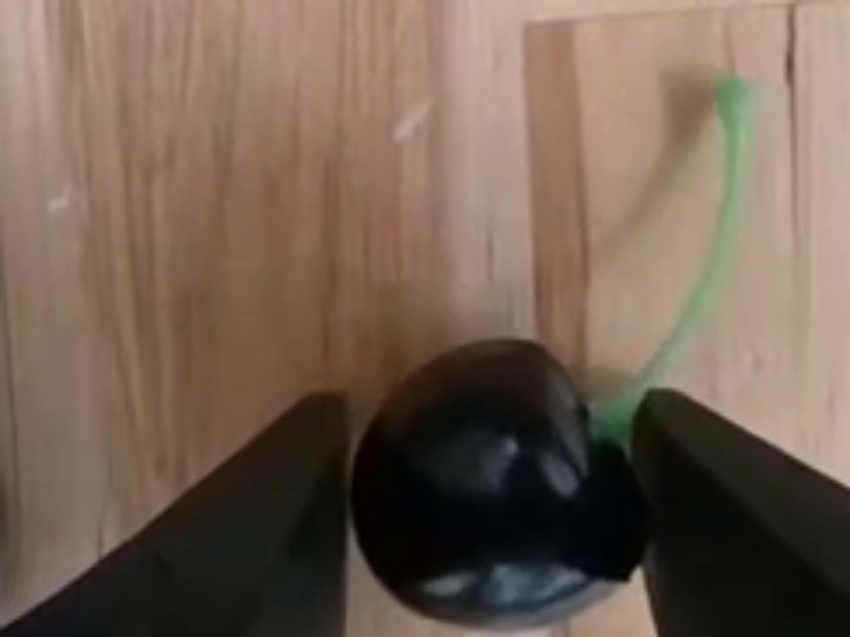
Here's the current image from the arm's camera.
1. How much jaw opening does the dark cherry near column 498, row 505 require?
2.3 cm
